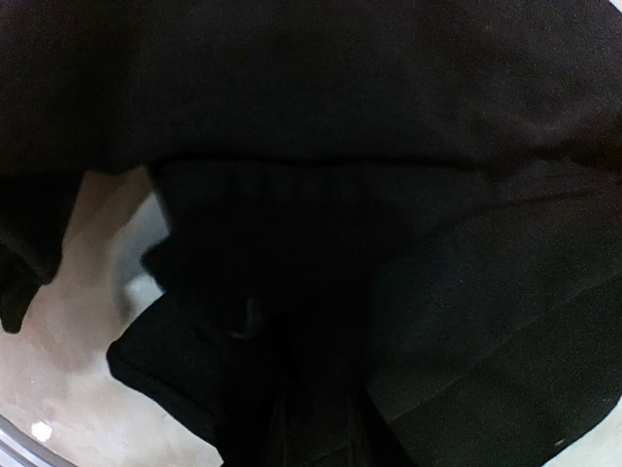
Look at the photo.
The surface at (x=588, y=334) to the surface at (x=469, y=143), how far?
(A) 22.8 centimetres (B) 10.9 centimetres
(B) 10.9 centimetres
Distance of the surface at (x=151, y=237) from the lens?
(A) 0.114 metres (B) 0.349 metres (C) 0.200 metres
(A) 0.114 metres
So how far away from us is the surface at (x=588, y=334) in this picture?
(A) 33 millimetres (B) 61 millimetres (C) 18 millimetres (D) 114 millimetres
(D) 114 millimetres
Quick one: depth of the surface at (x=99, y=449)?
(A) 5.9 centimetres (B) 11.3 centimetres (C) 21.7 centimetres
(B) 11.3 centimetres
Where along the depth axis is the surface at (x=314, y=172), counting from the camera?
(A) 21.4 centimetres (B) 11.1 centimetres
(B) 11.1 centimetres
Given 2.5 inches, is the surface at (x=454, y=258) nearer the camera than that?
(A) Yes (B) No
(B) No
